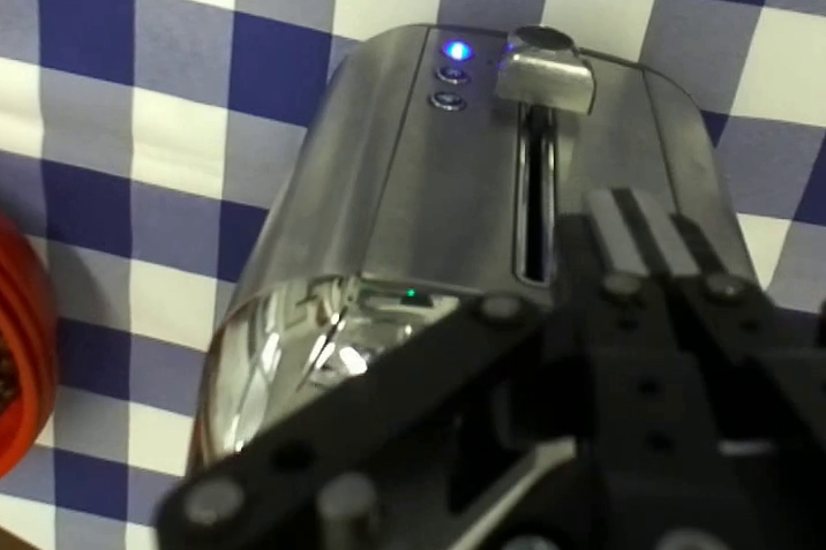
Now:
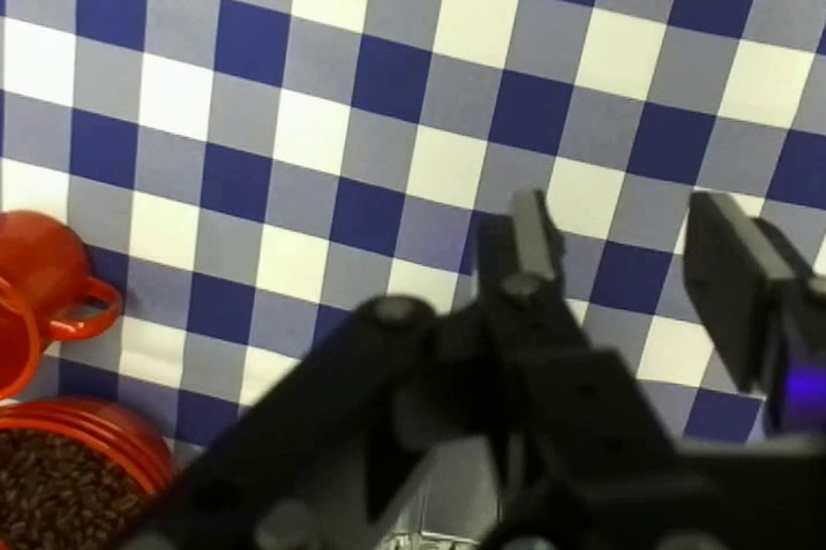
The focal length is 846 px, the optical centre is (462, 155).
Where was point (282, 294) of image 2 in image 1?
out of view
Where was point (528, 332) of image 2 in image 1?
on the gripper
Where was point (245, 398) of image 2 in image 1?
[139, 171]
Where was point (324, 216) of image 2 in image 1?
out of view
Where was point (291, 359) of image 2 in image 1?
[199, 107]
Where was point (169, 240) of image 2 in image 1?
out of view
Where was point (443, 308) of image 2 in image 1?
[424, 12]
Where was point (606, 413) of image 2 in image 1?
on the gripper
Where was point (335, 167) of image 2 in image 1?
out of view
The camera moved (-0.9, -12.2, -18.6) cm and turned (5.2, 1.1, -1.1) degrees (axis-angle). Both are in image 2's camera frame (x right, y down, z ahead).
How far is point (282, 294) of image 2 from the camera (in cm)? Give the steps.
Match in image 1: out of view, so can't triangulate
Depth ≈ 53.0 cm
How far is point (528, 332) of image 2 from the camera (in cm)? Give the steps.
Match in image 1: it moves with the camera, so can't triangulate
Depth ≈ 11.7 cm
